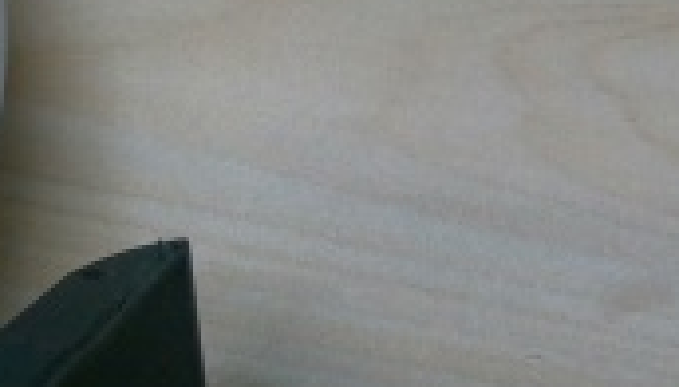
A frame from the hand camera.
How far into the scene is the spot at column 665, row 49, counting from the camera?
Somewhere near 119 mm.
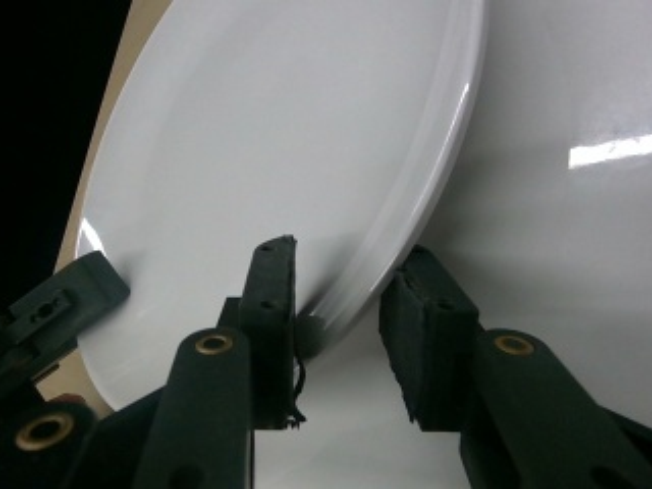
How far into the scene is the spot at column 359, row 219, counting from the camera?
Somewhere near 126 mm.
